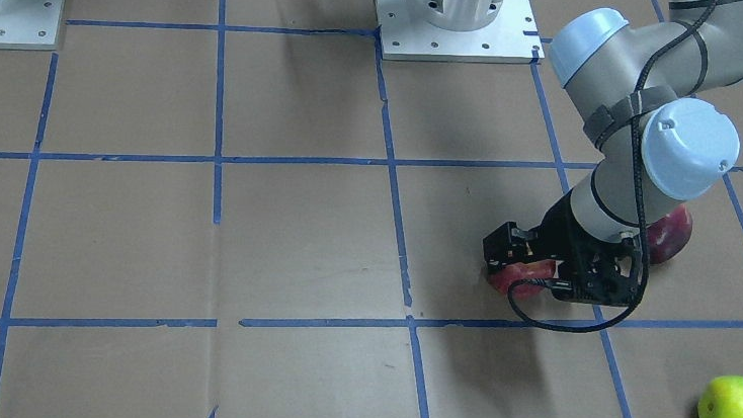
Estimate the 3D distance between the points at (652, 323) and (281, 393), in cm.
47.1
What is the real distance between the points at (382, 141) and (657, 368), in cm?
45.0
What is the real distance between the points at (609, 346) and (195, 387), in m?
0.504
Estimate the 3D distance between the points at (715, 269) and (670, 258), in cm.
6.8
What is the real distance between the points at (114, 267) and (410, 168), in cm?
42.2
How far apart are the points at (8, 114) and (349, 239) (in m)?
0.508
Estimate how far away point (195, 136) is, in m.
0.990
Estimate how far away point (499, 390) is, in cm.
82.8
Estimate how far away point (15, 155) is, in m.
0.959
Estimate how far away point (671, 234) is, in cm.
86.9
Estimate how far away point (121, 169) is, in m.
0.957
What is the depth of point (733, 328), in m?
0.879
